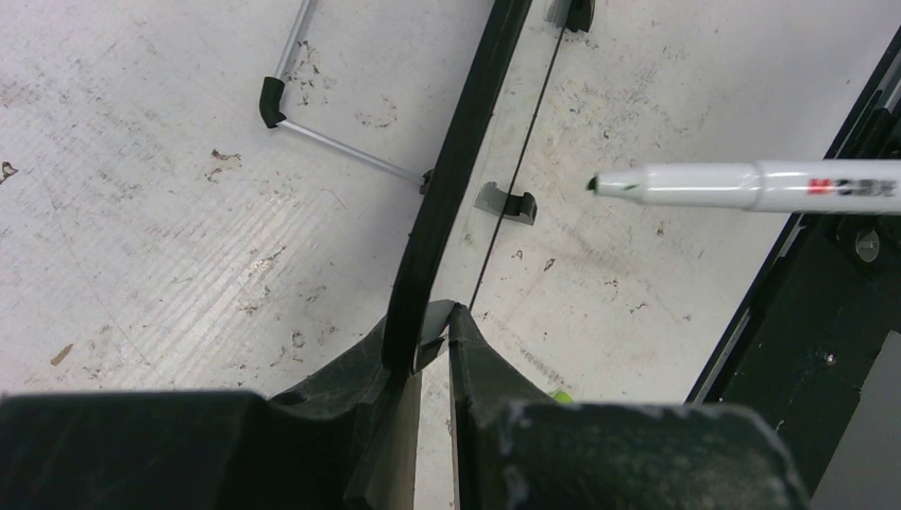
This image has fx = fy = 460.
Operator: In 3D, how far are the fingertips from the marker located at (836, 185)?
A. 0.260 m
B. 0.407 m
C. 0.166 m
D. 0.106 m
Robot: D.
